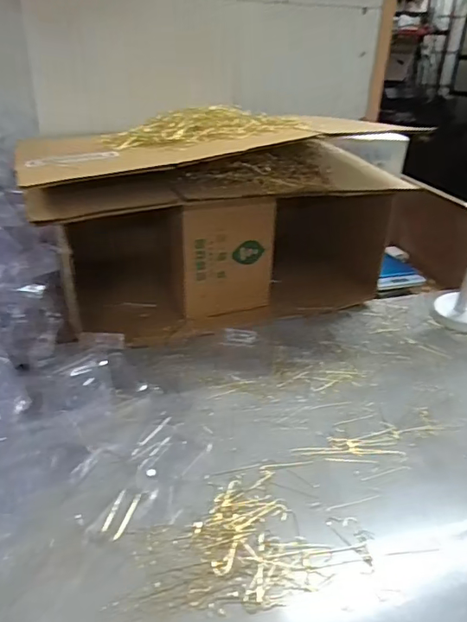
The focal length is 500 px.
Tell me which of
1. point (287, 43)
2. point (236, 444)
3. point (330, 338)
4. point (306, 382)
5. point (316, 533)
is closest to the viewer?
point (316, 533)

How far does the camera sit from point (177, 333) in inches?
29.53

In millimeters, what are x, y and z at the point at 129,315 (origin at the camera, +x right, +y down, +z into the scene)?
(-170, 8, 814)

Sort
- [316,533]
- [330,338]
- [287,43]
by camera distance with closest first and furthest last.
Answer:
[316,533], [330,338], [287,43]

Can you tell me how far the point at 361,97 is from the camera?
3.921ft

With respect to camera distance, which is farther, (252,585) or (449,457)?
(449,457)

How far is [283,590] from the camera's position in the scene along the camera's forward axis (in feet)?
1.365

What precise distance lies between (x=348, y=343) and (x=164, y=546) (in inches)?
16.81

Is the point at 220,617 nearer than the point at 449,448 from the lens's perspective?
Yes

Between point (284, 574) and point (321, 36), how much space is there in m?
1.046

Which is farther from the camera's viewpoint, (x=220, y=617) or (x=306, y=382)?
(x=306, y=382)

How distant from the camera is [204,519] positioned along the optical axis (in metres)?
0.472

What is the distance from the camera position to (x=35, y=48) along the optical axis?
804mm

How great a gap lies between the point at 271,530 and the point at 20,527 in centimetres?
23.3

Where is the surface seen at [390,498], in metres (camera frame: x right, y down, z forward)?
(0.161, 0.192, 0.510)

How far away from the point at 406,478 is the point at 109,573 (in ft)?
1.032

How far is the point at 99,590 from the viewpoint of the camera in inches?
16.26

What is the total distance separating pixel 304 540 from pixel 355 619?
0.081 meters

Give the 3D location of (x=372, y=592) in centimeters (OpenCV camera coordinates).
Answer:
(11.6, 23.5, 41.6)

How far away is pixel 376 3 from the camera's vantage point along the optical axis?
1094 mm

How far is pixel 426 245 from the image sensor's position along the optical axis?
1101 millimetres

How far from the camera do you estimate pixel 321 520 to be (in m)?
0.482

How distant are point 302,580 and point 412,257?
86.8 cm
